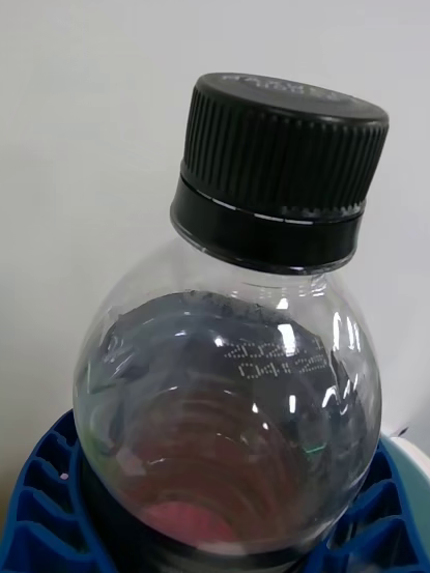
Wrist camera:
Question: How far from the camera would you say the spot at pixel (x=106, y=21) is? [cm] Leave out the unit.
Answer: 16.7

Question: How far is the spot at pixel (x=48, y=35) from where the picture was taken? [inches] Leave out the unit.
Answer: 6.2

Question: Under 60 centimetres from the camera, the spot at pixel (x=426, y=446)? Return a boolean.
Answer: false

